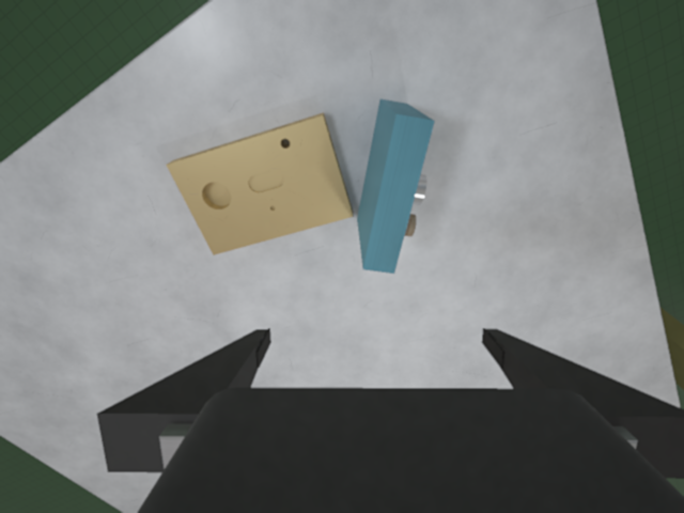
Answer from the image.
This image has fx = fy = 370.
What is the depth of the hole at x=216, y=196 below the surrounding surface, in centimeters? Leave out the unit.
1.3
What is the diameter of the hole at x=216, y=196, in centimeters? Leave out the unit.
3.2
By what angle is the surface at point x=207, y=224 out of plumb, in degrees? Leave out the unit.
90
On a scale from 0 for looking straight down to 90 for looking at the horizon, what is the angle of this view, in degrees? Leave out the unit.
28
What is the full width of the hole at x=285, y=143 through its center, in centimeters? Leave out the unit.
1.0
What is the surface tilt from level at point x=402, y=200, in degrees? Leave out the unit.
0
